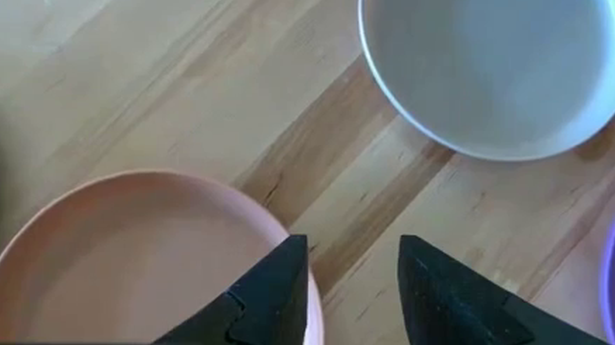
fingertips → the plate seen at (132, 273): 20 centimetres
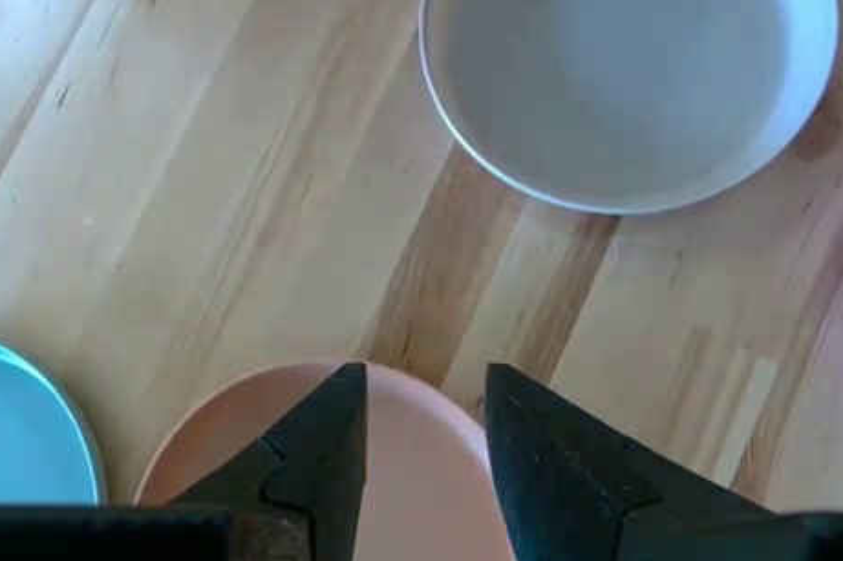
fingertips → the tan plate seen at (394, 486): 18 centimetres
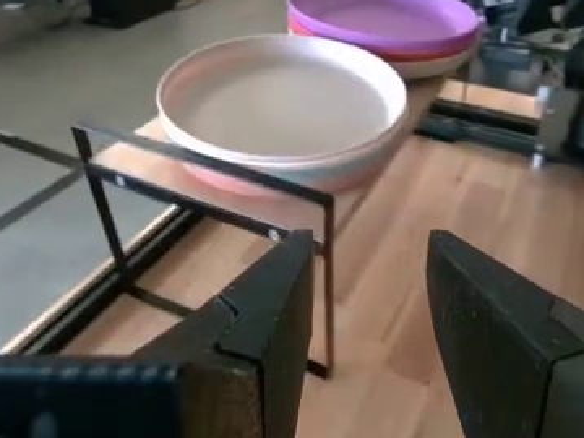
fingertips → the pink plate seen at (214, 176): 25 centimetres
